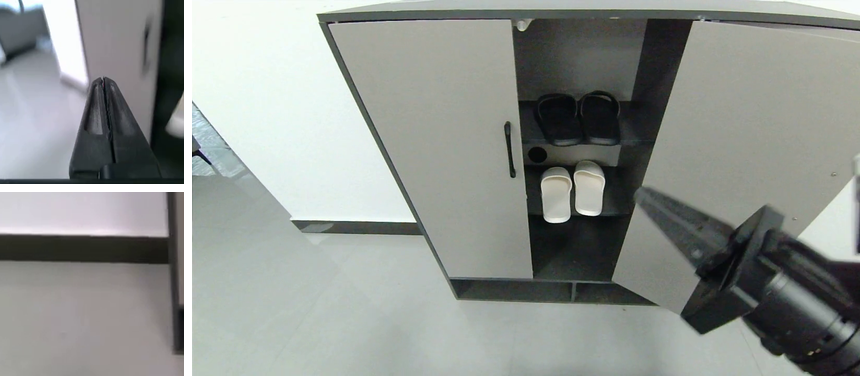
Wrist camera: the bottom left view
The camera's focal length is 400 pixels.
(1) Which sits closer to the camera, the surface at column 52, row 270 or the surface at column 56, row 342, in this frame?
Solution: the surface at column 56, row 342
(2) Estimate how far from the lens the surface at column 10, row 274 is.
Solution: 0.710 m
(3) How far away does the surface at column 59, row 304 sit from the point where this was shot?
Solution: 0.645 m
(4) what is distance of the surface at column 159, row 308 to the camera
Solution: 0.608 m
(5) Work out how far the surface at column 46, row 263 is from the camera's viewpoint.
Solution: 0.717 m
